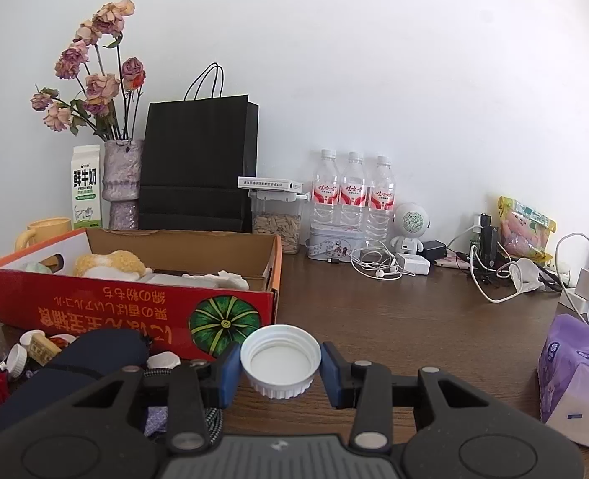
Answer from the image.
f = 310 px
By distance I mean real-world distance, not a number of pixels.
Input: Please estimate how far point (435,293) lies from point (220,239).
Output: 355 millimeters
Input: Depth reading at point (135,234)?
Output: 443 millimeters
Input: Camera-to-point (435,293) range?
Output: 479 millimeters
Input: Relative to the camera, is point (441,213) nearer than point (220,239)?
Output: no
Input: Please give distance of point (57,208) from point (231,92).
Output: 678 millimeters
